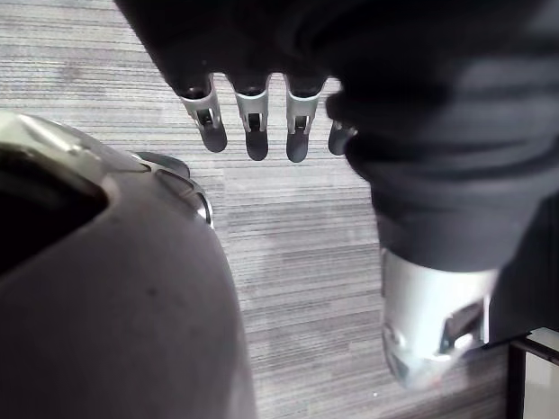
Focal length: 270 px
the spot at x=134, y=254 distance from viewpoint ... 0.11 m.
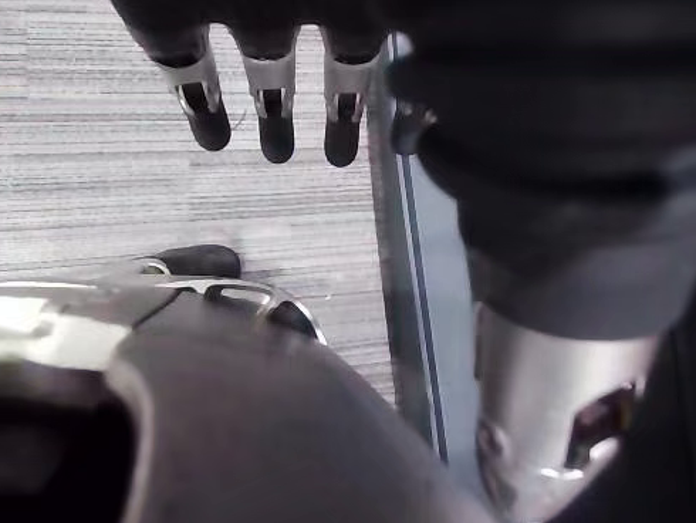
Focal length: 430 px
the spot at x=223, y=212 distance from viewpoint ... 0.57 m.
